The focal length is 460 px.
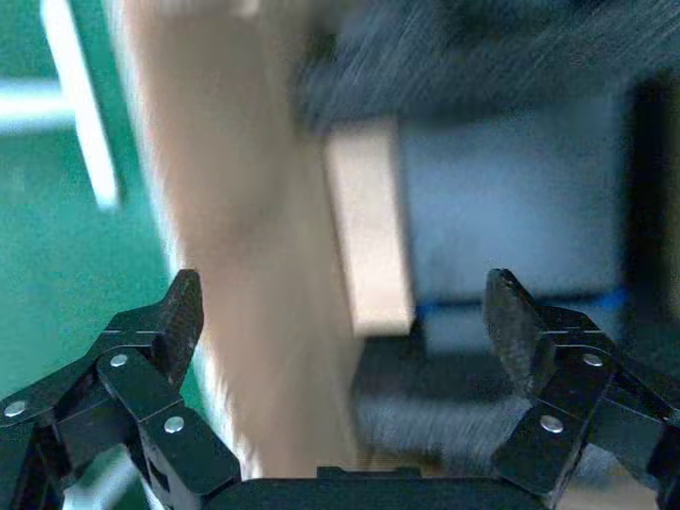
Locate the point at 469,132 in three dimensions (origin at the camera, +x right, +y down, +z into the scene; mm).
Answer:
(78, -75, 290)

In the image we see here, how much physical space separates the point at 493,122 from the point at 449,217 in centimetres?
6.5

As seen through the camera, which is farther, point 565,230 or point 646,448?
point 565,230

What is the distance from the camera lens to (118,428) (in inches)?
4.04

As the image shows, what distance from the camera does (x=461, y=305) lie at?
0.338 metres

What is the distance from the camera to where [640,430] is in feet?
0.333

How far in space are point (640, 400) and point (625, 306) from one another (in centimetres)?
23.9

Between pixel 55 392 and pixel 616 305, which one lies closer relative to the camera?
pixel 55 392

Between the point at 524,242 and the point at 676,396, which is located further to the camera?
the point at 524,242

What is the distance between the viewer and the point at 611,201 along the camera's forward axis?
0.952 ft

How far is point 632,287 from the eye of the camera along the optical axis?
1.011ft

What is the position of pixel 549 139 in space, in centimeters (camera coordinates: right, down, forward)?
(12.3, -6.8, 28.2)

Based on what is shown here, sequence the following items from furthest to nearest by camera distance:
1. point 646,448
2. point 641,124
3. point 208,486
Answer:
point 641,124
point 646,448
point 208,486

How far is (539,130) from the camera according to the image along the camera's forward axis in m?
0.282

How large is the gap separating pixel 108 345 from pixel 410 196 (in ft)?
0.772

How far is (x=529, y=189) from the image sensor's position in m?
0.296

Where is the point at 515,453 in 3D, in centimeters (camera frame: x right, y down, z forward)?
(3.0, 3.4, 8.1)

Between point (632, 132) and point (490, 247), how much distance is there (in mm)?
101

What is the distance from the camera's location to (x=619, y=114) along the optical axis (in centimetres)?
27.0

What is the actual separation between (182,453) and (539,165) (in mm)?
272

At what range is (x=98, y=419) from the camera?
0.321 ft

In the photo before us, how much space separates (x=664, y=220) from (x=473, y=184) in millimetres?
112

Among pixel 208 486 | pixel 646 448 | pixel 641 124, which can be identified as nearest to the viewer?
pixel 208 486
